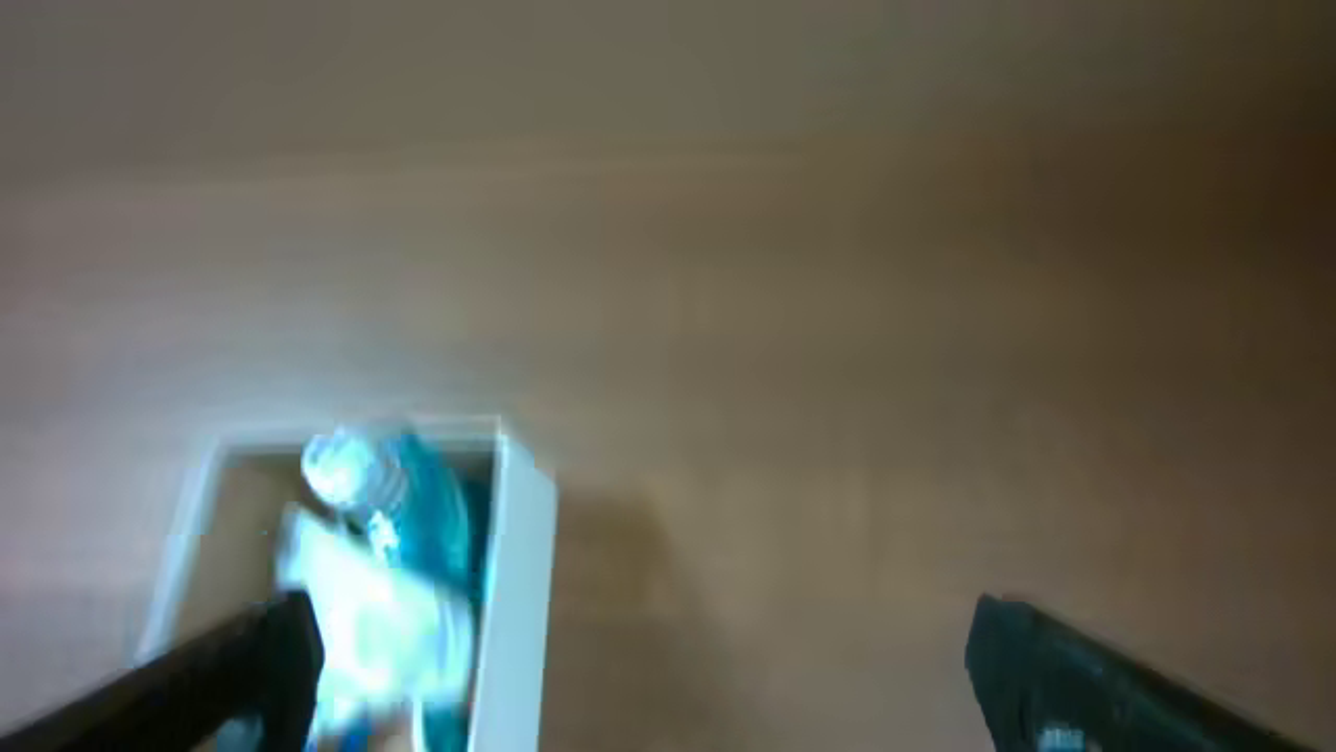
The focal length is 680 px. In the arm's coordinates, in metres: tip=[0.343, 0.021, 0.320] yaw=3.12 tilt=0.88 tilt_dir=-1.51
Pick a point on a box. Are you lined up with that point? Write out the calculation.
Box: pixel (216, 577)
Going straight down, the gripper lands at: (722, 683)
Error right in the image ≈ -0.292 m
Error up in the image ≈ 0.053 m
Image right, in the arm's axes = (cos(yaw), sin(yaw)) = (cos(3.12), sin(3.12)) = (-1.000, 0.022)
Image up, in the arm's axes = (-sin(yaw), cos(yaw)) = (-0.022, -1.000)
Move = error right · image right + error up · image up = -0.292 · (-1.000, 0.022) + 0.053 · (-0.022, -1.000) = (0.291, -0.059) m
New position = tip + move = (0.343, 0.021) + (0.291, -0.059) = (0.634, -0.038) m
Length of the move = √(0.291² + (-0.059)²) = 0.297 m
Lined up (within 0.02 m)? 0.297 ≥ 0.02, so no
